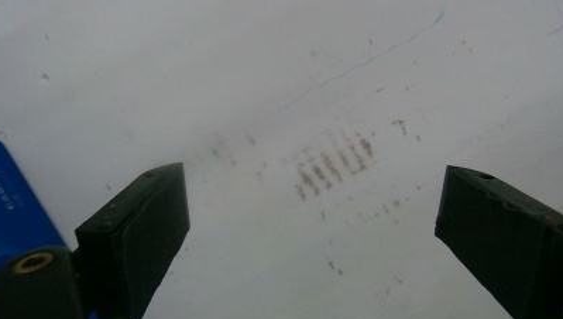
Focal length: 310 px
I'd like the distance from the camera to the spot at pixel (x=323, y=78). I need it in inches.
9.9 in

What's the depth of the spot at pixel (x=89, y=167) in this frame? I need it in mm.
253 mm

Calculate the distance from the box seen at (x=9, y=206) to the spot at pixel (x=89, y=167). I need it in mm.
58 mm

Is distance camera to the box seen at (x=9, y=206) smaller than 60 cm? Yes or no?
yes

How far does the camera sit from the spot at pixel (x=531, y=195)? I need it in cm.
26.2 cm

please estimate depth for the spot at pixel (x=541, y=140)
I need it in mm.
259 mm

